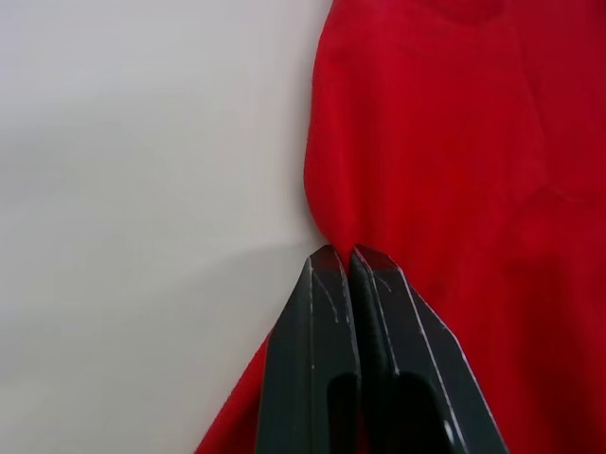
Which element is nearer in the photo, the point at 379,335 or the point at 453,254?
the point at 379,335

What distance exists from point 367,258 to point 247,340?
0.04 metres

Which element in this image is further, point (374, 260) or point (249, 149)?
point (249, 149)

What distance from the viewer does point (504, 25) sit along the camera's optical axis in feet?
0.47

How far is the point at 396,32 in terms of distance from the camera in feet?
0.42

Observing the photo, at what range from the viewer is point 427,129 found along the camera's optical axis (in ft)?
0.39

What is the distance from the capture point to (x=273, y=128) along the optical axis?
0.12 metres

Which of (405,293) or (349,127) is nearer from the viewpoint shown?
(405,293)

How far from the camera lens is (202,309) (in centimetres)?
9.6

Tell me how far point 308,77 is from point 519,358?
0.335ft

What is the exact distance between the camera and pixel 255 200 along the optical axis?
0.350ft

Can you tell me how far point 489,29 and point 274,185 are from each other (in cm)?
10.7

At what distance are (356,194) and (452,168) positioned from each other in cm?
3.5

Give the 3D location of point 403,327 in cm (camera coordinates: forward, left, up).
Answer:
(6.3, -1.7, -1.7)

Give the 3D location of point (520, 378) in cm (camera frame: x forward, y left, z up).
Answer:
(9.1, -5.4, -3.8)

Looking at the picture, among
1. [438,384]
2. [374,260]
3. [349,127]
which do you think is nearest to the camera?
[438,384]

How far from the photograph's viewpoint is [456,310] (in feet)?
0.32

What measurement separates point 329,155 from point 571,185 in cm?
8.0

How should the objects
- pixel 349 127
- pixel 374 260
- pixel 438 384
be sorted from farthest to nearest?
1. pixel 349 127
2. pixel 374 260
3. pixel 438 384

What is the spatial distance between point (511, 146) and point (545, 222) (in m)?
0.03

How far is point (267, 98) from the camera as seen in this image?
119 millimetres

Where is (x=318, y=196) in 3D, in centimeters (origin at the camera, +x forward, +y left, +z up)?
(10.3, -0.4, 0.8)

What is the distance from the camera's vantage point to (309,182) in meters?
0.11
